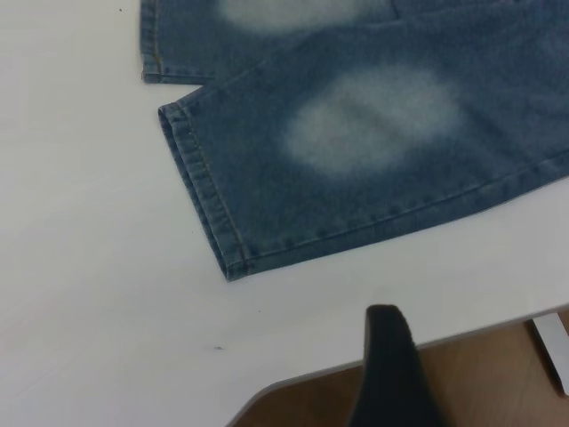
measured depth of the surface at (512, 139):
439mm.
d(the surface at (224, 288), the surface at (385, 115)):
189mm.
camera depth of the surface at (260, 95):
443mm.
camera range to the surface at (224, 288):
391mm.
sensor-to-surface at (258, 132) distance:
432mm.
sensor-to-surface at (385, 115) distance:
440mm.
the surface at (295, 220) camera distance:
406mm.
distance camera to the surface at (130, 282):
391mm.
